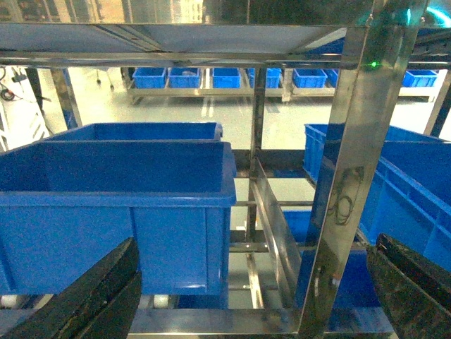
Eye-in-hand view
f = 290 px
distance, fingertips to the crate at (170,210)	29.3 cm.
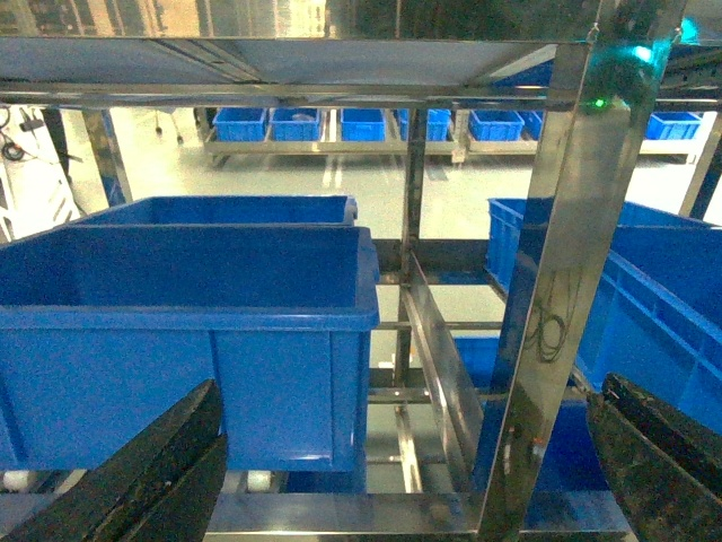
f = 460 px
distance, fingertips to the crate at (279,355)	30.1 cm.
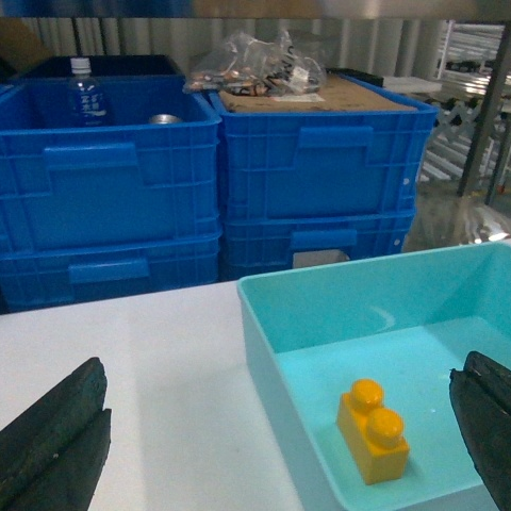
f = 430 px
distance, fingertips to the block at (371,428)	24.9 cm.
